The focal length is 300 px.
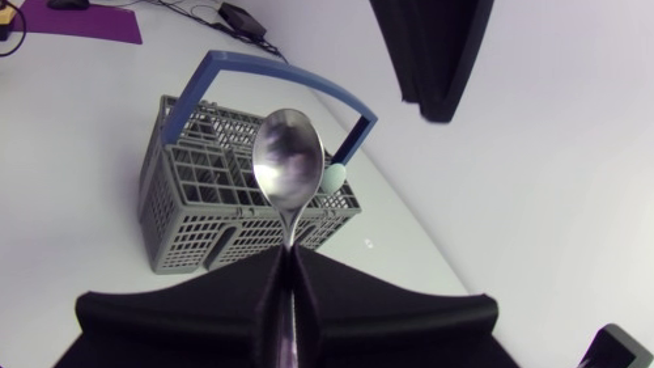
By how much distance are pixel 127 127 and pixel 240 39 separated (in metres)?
0.719

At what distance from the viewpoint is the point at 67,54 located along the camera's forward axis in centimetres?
35.1

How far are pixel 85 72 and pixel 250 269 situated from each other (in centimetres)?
52.8

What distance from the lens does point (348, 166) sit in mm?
716

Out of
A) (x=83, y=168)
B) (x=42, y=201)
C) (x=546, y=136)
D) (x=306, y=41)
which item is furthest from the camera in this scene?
(x=306, y=41)

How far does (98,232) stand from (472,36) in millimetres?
341

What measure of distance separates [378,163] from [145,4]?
0.909 metres

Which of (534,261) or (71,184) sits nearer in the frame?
(71,184)

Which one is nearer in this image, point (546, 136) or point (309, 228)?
point (309, 228)

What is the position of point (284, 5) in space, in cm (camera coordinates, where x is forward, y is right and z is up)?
(103.0, -15.3, 71.2)

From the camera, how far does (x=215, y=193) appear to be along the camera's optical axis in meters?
0.223

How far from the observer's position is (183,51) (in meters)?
0.628

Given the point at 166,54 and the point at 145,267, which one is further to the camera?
the point at 166,54

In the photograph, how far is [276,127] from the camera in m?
0.119

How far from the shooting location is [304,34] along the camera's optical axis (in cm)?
97.7

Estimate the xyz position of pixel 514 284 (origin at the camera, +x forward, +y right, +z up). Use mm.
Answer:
(605, 474, -250)

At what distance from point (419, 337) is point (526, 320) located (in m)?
0.805

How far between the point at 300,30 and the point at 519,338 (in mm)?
1206

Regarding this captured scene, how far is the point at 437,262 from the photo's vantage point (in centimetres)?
66.4

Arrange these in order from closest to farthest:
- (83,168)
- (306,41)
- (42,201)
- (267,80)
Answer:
(42,201)
(83,168)
(267,80)
(306,41)

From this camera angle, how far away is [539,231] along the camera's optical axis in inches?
22.52

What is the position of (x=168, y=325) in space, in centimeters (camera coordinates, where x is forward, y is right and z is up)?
(3.3, -2.1, -2.0)

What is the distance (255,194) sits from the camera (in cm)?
25.8
